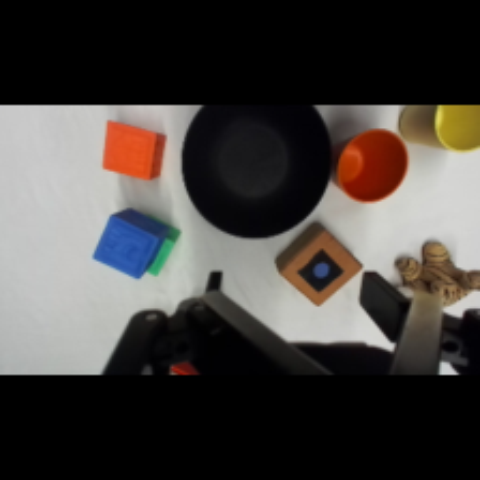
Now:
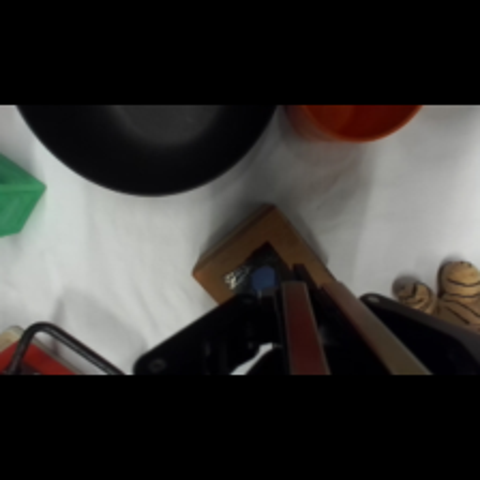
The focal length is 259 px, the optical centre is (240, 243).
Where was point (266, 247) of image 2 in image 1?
[321, 252]
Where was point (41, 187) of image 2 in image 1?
[178, 233]
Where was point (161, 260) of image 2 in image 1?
[252, 265]
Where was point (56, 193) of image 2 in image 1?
[187, 235]
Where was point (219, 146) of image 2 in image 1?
[288, 198]
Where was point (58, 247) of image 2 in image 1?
[190, 266]
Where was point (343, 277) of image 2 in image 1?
[364, 260]
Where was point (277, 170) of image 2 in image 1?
[319, 203]
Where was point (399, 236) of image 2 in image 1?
[396, 231]
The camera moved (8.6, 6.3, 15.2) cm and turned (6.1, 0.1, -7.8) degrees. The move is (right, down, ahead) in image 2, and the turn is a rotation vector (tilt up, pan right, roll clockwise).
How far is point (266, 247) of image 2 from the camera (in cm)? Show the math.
Same point in image 1: (321, 252)
Lens distortion: small
Corrected for the turn = (321, 252) rotated by (-6.1, -0.1, 7.8) degrees = (318, 291)
Shift in x = 318 - 266 = 52 px
Pixels from centre = 318 - 240 = 78 px
Depth = (focal length * move right - pixels from centre * move ahead) / shift = (259 * 8.6 - 78 * 15.2) / 52 = (2227.4 - 1185.6) / 52 = 1041.8 / 52 = 20.0 cm
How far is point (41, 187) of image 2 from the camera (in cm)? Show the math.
Same point in image 1: (178, 233)
Lens distortion: small
Corrected for the turn = (178, 233) rotated by (-6.1, -0.1, 7.8) degrees = (178, 252)
Shift in x = 178 - 41 = 137 px
Pixels from centre = 178 - 240 = -62 px
Depth = (focal length * move right - pixels from centre * move ahead) / shift = (259 * 8.6 - (-62) * 15.2) / 137 = (2227.4 - (-942.4)) / 137 = 3169.8 / 137 = 23.1 cm
